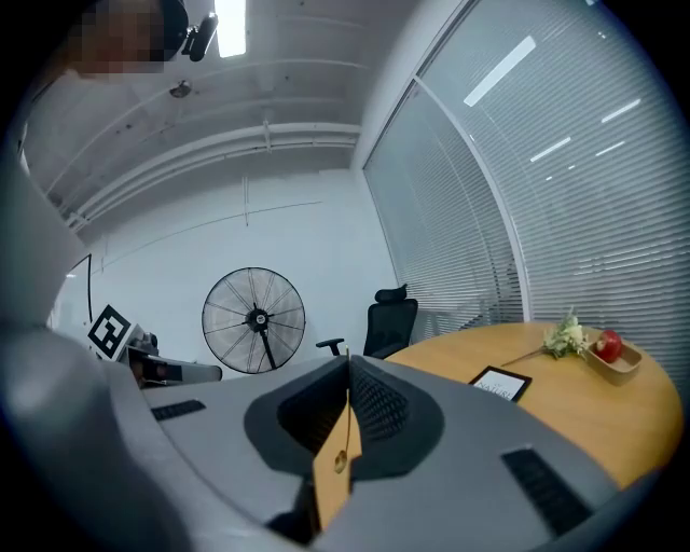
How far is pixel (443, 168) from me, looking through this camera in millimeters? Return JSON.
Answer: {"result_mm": 793}
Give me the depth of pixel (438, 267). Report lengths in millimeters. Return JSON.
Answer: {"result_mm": 1046}
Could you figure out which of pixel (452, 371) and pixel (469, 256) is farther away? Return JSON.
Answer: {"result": "pixel (469, 256)"}
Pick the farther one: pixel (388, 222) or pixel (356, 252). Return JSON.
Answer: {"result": "pixel (356, 252)"}
